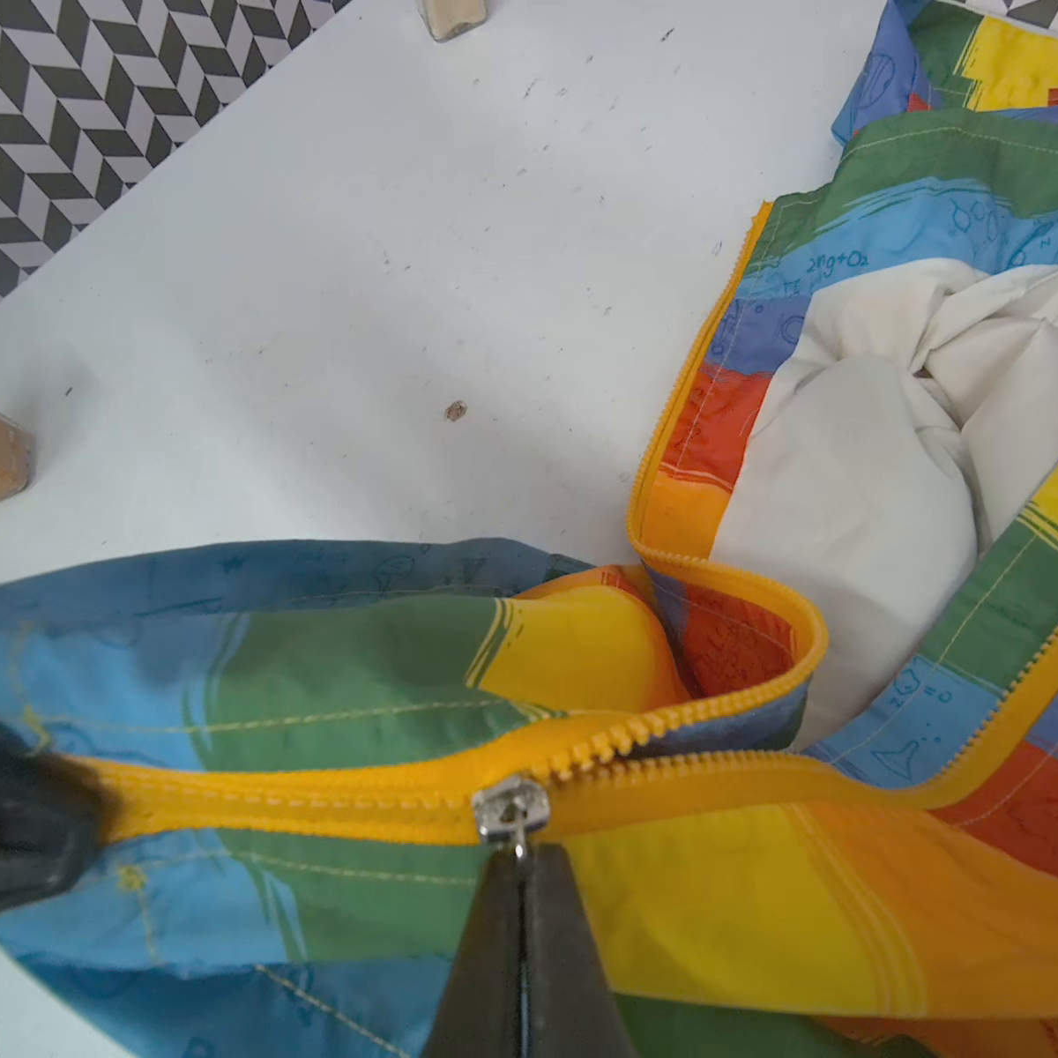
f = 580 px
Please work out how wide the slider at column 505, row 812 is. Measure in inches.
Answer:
0.4in
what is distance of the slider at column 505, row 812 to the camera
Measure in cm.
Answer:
8.7cm
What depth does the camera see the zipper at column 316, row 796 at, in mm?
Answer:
97mm
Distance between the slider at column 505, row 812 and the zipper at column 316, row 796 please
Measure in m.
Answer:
0.033m
